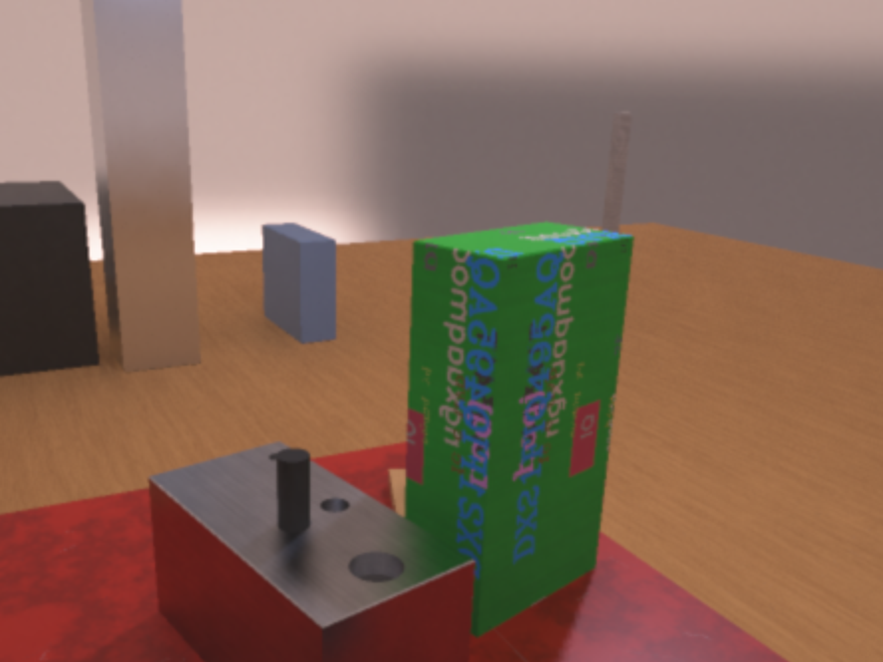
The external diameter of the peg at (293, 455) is 1.2 centimetres.
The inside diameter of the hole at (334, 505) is 1.2 centimetres.
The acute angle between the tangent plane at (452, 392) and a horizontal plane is 90°.
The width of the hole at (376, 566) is 1.9 centimetres.
